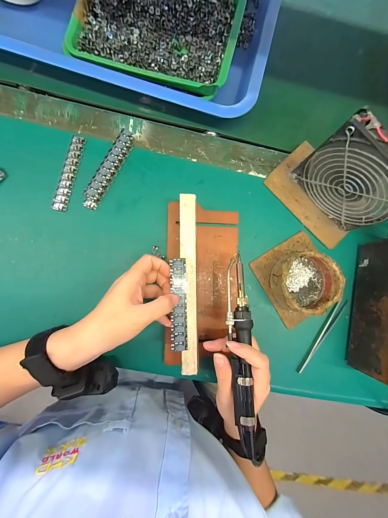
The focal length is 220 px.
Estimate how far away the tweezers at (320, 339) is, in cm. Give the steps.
Opposite edges: (344, 301), (301, 373)
Real size parallel to the image plane: about 12.1 cm
Size in the image = sqrt((344 - 301)^2 + (373 - 301)^2) = 84 px
Distance from the camera = focal length * real size / size in the image = 220 * 12.1 / 84 = 31.7 cm
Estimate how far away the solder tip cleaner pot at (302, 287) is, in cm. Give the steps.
Opposite edges: (270, 283), (344, 283)
Real size parallel to the image plane: about 10.3 cm
Size in the image = 344 - 270 = 74 px
Distance from the camera = focal length * real size / size in the image = 220 * 10.3 / 74 = 30.6 cm
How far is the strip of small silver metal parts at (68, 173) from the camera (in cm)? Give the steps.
Opposite edges: (80, 136), (57, 211)
Real size parallel to the image plane: about 10.7 cm
Size in the image = sqrt((80 - 57)^2 + (211 - 136)^2) = 78 px
Distance from the camera = focal length * real size / size in the image = 220 * 10.7 / 78 = 30.2 cm
